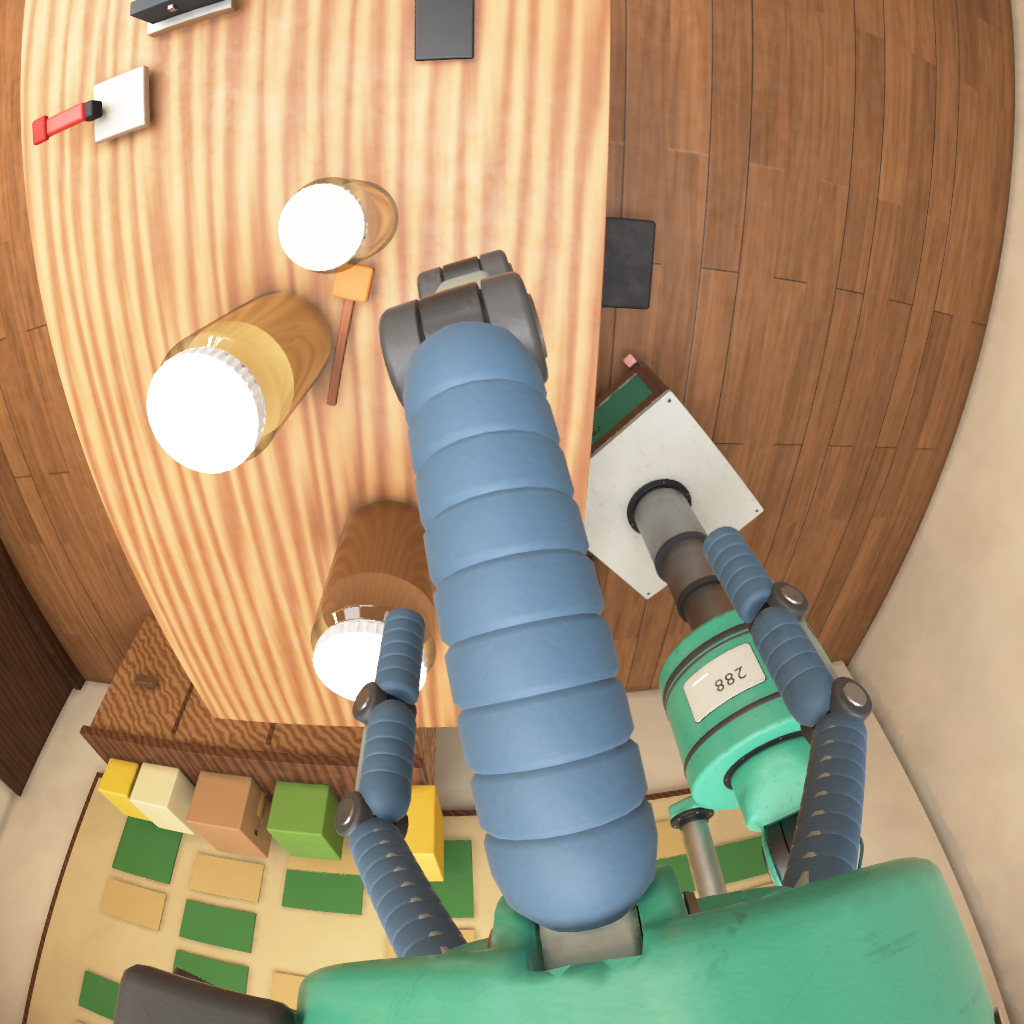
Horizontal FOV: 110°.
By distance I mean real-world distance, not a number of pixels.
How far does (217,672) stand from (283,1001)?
131.9 cm

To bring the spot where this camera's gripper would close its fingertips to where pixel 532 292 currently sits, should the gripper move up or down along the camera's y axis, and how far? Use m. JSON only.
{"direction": "up", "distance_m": 0.308}

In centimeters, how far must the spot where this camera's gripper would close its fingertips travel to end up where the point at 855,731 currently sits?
11.9

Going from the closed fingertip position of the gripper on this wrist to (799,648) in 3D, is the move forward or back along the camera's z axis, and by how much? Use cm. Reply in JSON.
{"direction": "back", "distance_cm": 4.2}

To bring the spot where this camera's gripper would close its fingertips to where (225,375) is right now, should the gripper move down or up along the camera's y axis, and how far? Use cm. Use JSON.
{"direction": "up", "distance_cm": 13.3}

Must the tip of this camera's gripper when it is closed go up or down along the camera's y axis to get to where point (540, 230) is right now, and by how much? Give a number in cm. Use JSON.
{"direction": "up", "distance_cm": 38.3}

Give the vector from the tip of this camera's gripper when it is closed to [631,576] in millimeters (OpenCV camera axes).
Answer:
(366, 205, 1455)

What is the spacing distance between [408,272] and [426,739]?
5.470 ft

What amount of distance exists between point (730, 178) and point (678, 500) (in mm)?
976

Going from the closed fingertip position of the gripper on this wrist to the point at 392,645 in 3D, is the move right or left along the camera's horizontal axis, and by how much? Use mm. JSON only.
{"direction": "left", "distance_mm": 51}

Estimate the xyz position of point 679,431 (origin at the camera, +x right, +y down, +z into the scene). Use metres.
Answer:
(0.447, -0.215, 1.361)

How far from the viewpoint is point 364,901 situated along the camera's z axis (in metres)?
1.561

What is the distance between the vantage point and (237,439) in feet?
1.641

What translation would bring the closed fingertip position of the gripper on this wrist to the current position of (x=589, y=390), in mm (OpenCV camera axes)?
(110, -184, 619)

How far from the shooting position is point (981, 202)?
1210 millimetres

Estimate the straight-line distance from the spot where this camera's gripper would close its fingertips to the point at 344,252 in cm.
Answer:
44.1

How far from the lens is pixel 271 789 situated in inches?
63.26

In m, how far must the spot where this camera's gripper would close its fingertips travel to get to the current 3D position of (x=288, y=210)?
0.472

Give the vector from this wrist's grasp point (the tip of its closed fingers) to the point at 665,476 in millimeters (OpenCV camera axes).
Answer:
(418, -97, 1260)

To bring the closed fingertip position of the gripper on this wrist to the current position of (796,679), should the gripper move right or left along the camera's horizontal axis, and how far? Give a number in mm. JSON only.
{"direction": "right", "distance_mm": 70}
